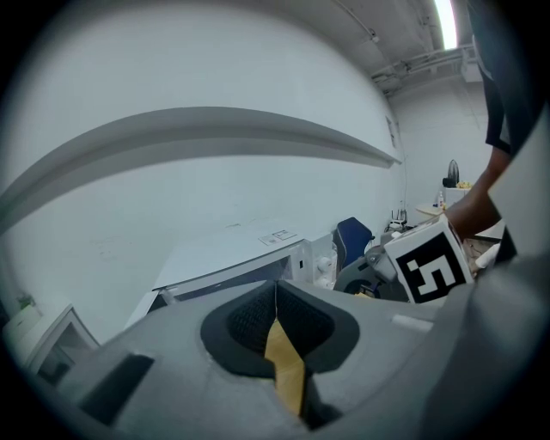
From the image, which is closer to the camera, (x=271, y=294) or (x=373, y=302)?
(x=373, y=302)

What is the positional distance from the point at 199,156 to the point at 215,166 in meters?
0.084

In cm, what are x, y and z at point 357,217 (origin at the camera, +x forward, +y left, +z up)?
(120.0, -83.6, 0.0)

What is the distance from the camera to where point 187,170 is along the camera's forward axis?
49.5 centimetres

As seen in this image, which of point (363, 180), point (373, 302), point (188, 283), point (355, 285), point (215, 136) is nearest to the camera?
point (373, 302)

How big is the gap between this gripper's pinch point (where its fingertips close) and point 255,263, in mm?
166

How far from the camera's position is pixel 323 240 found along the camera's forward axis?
319mm

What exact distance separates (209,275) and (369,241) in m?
1.261

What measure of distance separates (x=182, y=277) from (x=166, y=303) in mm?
59

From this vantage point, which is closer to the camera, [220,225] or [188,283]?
[188,283]

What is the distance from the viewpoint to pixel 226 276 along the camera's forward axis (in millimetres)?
237

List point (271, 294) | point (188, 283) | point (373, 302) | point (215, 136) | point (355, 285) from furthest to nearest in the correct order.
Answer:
point (215, 136)
point (188, 283)
point (355, 285)
point (271, 294)
point (373, 302)

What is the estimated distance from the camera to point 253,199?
0.663m

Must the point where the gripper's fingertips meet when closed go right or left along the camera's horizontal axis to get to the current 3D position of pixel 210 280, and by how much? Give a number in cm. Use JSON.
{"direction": "left", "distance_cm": 13.4}

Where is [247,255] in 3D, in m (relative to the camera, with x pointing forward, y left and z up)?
(0.270, 0.061, -0.082)

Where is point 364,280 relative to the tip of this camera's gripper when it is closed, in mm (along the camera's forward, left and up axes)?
(33, -111, -30)

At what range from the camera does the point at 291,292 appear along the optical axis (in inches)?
3.45

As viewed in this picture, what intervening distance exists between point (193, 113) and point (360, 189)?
146.2cm

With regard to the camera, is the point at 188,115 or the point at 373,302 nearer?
the point at 373,302

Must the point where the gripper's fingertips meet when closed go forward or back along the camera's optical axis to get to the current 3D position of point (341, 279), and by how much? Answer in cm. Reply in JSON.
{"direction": "forward", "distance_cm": 5.9}

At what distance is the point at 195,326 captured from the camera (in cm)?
4.8

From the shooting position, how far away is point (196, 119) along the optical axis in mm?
420

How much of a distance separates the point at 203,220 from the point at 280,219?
416 mm

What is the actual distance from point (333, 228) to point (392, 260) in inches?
38.55

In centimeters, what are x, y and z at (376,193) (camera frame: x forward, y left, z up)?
(143.9, -133.4, 31.8)

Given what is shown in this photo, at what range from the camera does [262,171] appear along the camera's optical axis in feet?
2.195

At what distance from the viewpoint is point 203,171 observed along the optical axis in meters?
0.529
